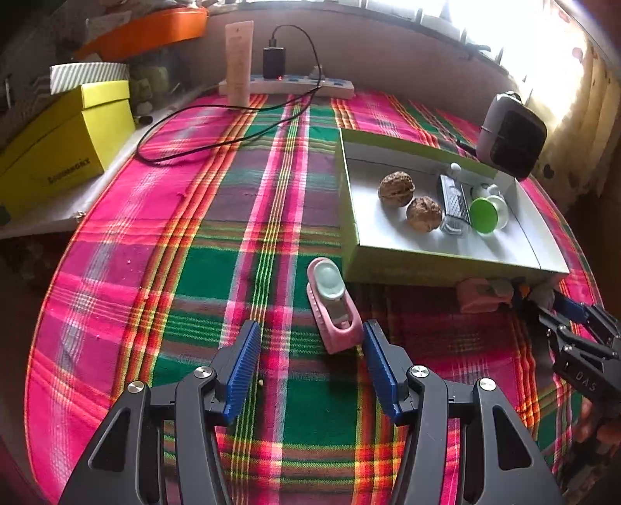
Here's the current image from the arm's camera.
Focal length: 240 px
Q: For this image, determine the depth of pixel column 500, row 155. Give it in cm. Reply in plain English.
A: Pixel column 500, row 155 appears at a camera distance of 25.3 centimeters.
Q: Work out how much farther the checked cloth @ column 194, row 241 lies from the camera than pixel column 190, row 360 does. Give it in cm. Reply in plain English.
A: The range offset of the checked cloth @ column 194, row 241 beyond pixel column 190, row 360 is 4.3 centimeters.
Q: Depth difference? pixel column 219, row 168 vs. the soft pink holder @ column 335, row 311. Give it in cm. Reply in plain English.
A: Compared with the soft pink holder @ column 335, row 311, pixel column 219, row 168 is farther from the lens by 8.7 centimeters.
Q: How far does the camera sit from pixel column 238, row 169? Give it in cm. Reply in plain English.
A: The estimated depth of pixel column 238, row 169 from the camera is 20.5 centimeters.
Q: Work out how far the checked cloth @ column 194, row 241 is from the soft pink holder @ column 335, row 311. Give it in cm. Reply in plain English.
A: The real-world distance between the checked cloth @ column 194, row 241 and the soft pink holder @ column 335, row 311 is approximately 10.9 centimeters.
